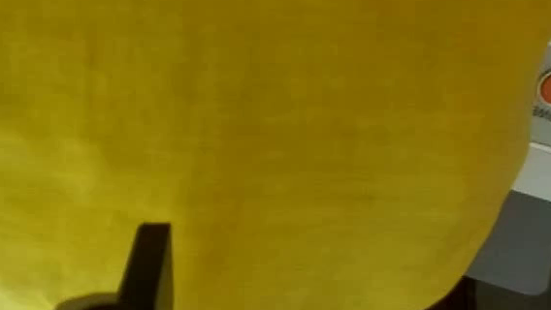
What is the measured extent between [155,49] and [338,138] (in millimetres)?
56

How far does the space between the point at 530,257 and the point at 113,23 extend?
0.327 m

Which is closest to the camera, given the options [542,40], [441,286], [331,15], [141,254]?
[141,254]

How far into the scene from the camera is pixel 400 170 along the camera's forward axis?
211 millimetres

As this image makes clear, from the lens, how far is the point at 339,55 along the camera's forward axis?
18.9 cm

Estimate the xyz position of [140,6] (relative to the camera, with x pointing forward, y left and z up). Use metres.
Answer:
(0.180, 0.035, 0.038)

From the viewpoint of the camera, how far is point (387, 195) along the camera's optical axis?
0.706 feet

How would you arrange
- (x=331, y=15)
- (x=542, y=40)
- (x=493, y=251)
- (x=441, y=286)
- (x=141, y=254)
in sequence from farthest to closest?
(x=493, y=251)
(x=441, y=286)
(x=542, y=40)
(x=331, y=15)
(x=141, y=254)

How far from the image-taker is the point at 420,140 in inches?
8.14

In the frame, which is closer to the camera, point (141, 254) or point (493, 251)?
point (141, 254)

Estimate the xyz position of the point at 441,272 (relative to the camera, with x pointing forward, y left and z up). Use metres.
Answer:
(0.243, -0.056, -0.040)

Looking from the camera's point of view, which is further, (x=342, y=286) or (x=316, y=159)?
(x=342, y=286)

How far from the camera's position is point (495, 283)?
0.465 metres

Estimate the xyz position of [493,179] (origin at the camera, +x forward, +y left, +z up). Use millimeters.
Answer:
(227, -68, -8)

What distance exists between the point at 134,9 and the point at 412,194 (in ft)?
0.323

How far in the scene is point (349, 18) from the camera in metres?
0.185

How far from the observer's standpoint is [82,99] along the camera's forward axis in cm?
19.3

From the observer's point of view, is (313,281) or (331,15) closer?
(331,15)

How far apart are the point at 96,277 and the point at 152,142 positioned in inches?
2.14

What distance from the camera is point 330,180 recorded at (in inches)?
8.21

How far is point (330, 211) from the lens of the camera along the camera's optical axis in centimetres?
21.5

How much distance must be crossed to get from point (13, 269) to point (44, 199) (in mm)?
34

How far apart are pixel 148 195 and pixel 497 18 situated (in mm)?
109
